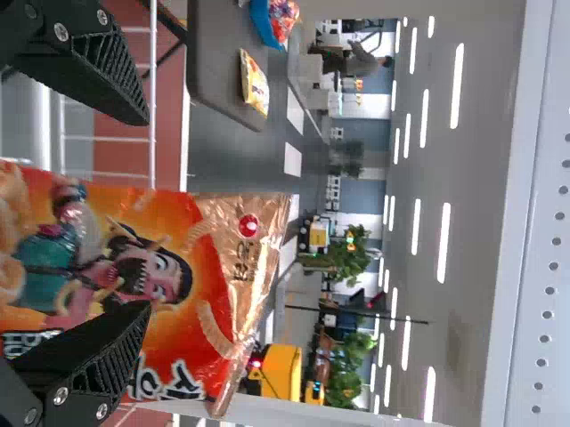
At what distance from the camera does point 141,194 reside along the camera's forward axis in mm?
220

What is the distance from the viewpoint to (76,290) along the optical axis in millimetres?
211

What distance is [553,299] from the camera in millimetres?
222

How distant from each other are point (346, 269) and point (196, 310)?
7.124m

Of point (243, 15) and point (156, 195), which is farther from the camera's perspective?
point (243, 15)

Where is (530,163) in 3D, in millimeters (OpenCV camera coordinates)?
(147, -30, 212)

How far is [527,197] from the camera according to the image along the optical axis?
215 millimetres

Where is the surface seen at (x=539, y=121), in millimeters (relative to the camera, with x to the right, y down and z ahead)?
(151, -55, 210)

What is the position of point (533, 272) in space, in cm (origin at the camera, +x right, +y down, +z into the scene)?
(15.5, 3.9, 22.0)

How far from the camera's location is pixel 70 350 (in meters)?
0.109

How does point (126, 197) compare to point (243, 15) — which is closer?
point (126, 197)

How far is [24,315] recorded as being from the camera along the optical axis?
0.207 metres

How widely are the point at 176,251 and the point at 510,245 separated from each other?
0.209m

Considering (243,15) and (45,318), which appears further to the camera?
(243,15)

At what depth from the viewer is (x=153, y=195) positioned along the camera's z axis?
22.0cm

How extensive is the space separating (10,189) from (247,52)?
119.5cm

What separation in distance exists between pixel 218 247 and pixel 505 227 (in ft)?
0.591

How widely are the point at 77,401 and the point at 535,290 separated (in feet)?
0.821

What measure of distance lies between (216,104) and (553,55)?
97.3cm

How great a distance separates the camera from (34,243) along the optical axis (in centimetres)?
20.3

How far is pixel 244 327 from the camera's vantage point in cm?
22.2
